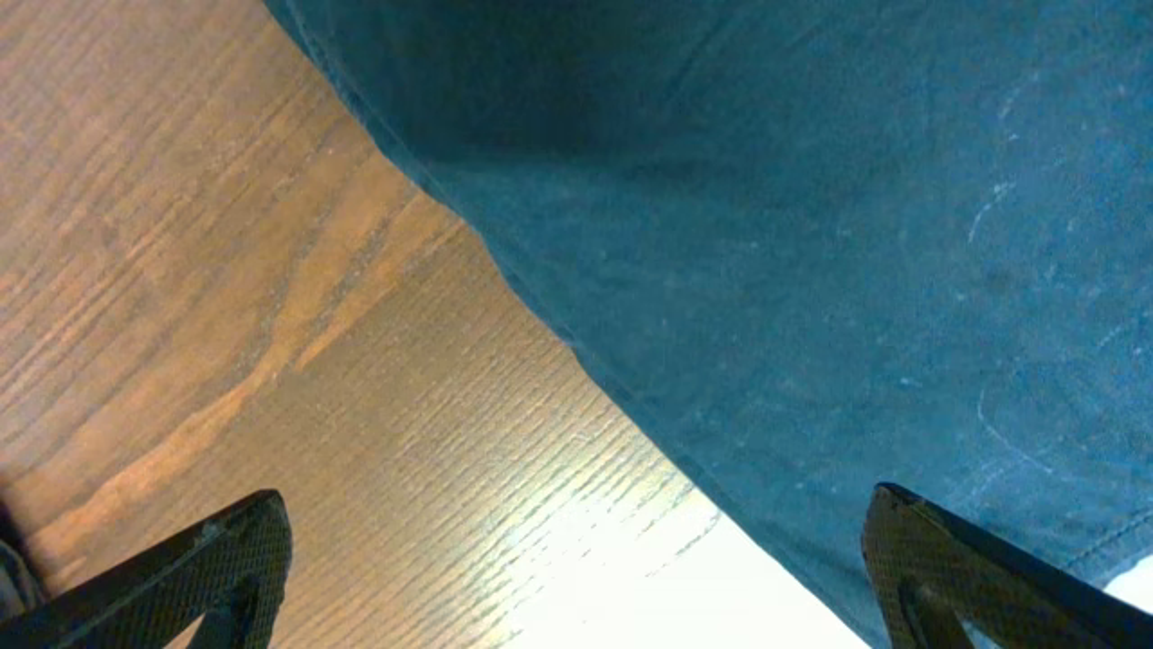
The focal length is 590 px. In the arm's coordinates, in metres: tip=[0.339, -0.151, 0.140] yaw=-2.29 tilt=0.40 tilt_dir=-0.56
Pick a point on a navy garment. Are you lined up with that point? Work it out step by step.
Navy garment: at (802, 197)
Where the gripper would land: (597, 392)
Offset right in the image ~ 0.077 m
Offset up in the image ~ 0.078 m
Image right, in the arm's axes = (cos(yaw), sin(yaw)) = (cos(-2.29), sin(-2.29)) = (-0.659, -0.752)
Image up, in the arm's axes = (-sin(yaw), cos(yaw)) = (0.752, -0.659)
Move = offset right * image right + offset up * image up = 0.077 * (-0.659, -0.752) + 0.078 * (0.752, -0.659) = (0.008, -0.109) m
New position = tip + move = (0.339, -0.151) + (0.008, -0.109) = (0.347, -0.260) m
Distance to move = sqrt(0.008**2 + (-0.109)**2) = 0.109 m
Lined up (within 0.02 m)? 0.109 >= 0.02, so no
